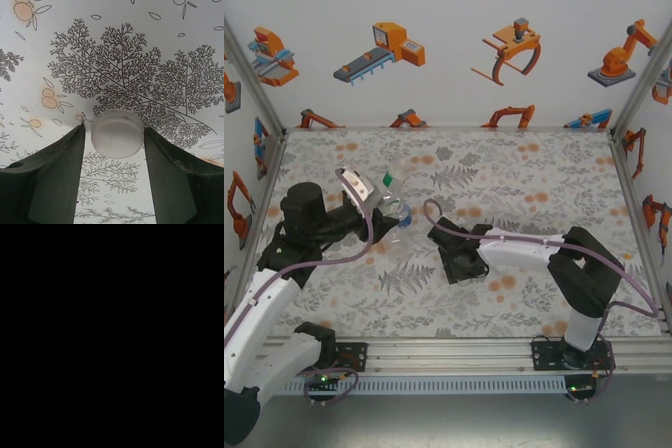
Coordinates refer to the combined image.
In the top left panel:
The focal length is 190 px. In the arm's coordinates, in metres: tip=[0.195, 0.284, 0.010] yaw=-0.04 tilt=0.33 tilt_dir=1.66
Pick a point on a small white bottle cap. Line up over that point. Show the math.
Small white bottle cap: pixel (118, 133)
Spot straight below the gripper: (114, 130)
Error right in the picture: about 0.003 m
Error up in the picture: about 0.004 m
Picture right, in the arm's axes = (cos(yaw), sin(yaw)) = (cos(-0.04), sin(-0.04)) = (0.999, -0.040)
Picture up, in the arm's axes = (-sin(yaw), cos(yaw)) = (0.040, 0.999)
Move = error right * picture right + error up * picture up = 0.003 * (0.999, -0.040) + 0.004 * (0.040, 0.999) = (0.003, 0.004) m
Target = tip + move = (0.195, 0.284) + (0.003, 0.004) = (0.198, 0.288) m
Distance to move = sqrt(0.003^2 + 0.004^2) = 0.005 m
Lined up to begin with (within 0.02 m)? 0.005 < 0.02, so yes
